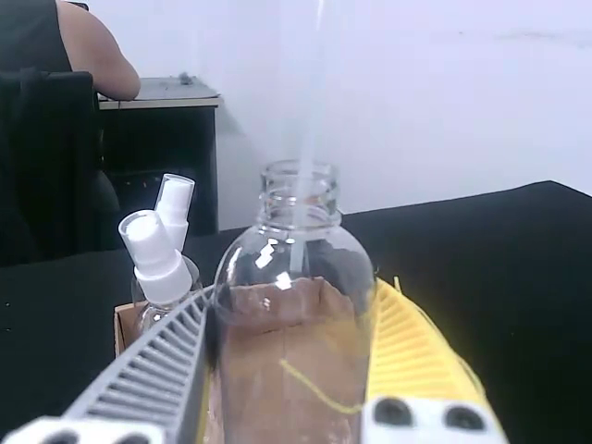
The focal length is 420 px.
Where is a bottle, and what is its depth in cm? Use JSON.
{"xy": [294, 332], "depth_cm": 9.9}
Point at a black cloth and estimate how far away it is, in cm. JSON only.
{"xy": [494, 264], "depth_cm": 47.4}
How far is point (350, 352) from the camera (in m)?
0.102
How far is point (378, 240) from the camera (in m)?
0.511
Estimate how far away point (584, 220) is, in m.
0.595
